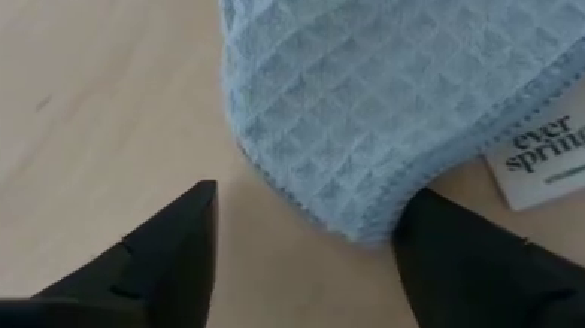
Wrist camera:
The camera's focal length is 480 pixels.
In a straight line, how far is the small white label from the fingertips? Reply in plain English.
The gap between the jaw tips and the small white label is about 5.7 centimeters.
